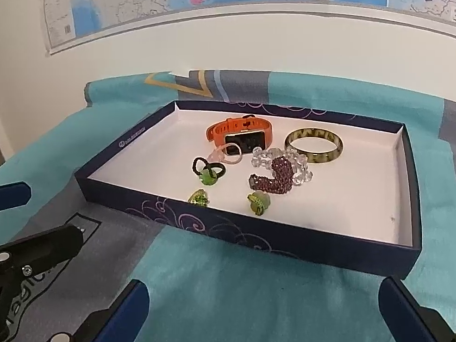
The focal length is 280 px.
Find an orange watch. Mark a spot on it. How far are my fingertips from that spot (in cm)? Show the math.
Where the fingertips would meet: pixel (264, 281), depth ≈ 12.9 cm
Orange watch: pixel (249, 132), depth ≈ 28.0 cm
Ahead = object depth - fingertip depth = 28.0 - 12.9 = 15.1 cm
Right of the fingertips ≈ -1.4 cm
Down from the fingertips ≈ -10.8 cm
Distance = √(ahead² + right² + down²) = √(15.1² + (-1.4)² + (-10.8)²) = 18.6 cm
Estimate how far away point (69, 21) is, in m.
0.44
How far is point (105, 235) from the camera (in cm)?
21.4
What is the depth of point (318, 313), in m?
0.16
